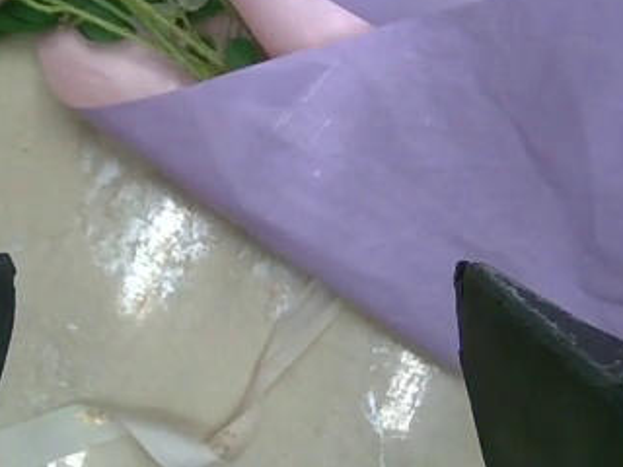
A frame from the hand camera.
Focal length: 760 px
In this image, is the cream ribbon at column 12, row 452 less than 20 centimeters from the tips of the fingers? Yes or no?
No.

